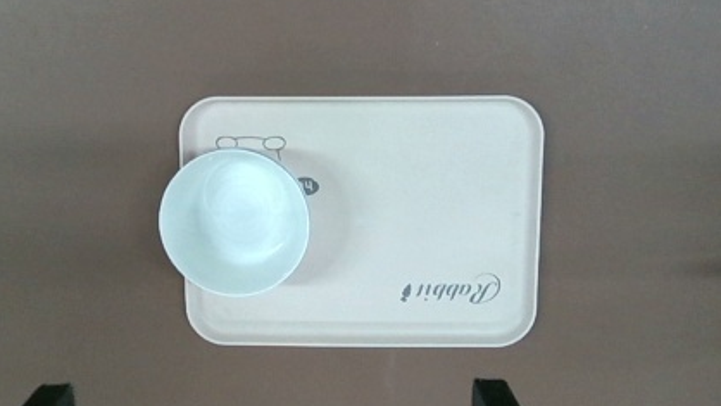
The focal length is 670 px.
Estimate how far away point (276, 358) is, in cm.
60.2
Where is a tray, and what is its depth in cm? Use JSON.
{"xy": [423, 185], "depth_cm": 57.2}
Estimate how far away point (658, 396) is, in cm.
59.3
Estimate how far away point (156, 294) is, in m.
0.597
